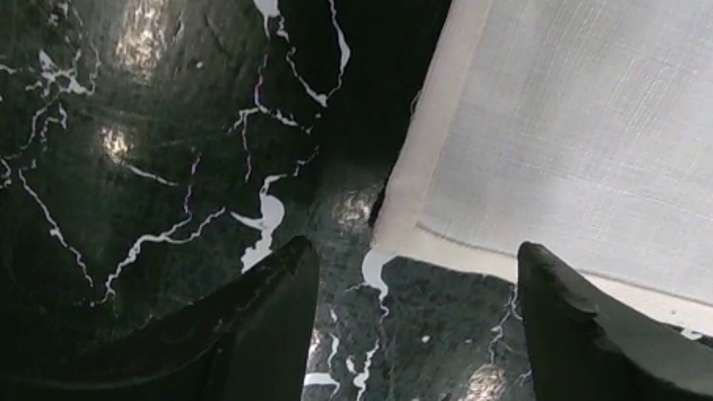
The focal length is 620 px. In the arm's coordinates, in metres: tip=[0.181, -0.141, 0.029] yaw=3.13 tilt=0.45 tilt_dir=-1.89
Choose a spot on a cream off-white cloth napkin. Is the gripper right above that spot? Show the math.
Cream off-white cloth napkin: at (676, 95)
Where the gripper would land: (410, 217)
Gap right in the picture ≈ 0.071 m
Gap up in the picture ≈ 0.033 m
Picture right, in the arm's axes = (cos(yaw), sin(yaw)) = (cos(3.13), sin(3.13)) = (-1.000, 0.012)
Picture up, in the arm's axes = (-sin(yaw), cos(yaw)) = (-0.012, -1.000)
Move = gap right · picture right + gap up · picture up = 0.071 · (-1.000, 0.012) + 0.033 · (-0.012, -1.000) = (-0.071, -0.032) m
New position = tip + move = (0.181, -0.141) + (-0.071, -0.032) = (0.110, -0.173) m
Distance to move = √((-0.071)² + (-0.032)²) = 0.078 m
Lined up (within 0.02 m)? 0.078 ≥ 0.02, so no
